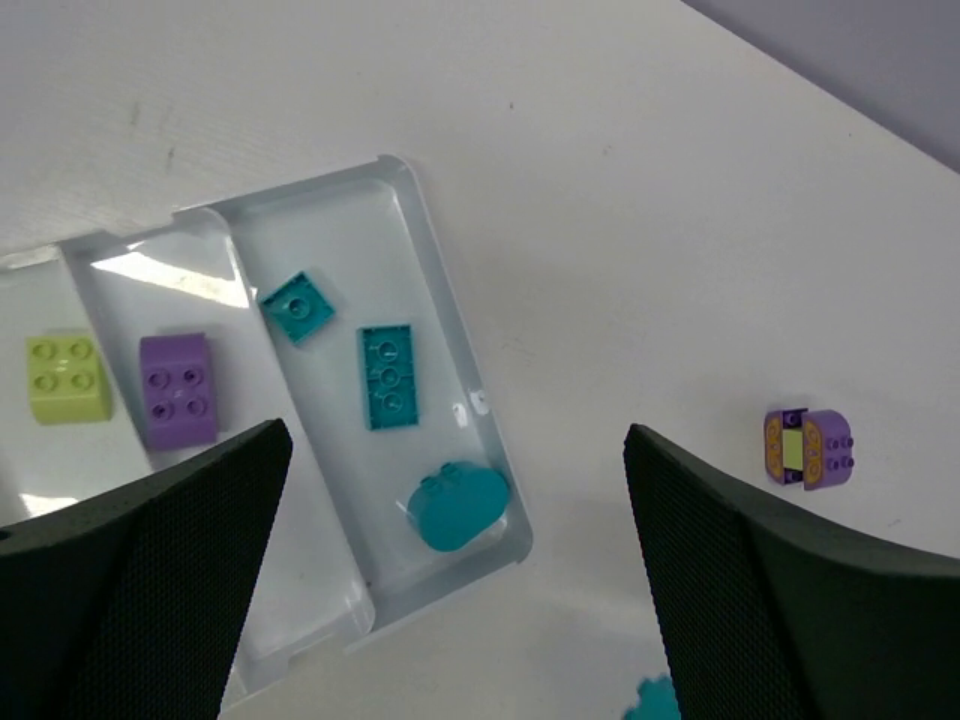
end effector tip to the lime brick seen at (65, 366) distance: 25.9 cm.
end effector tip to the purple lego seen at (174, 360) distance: 21.8 cm.
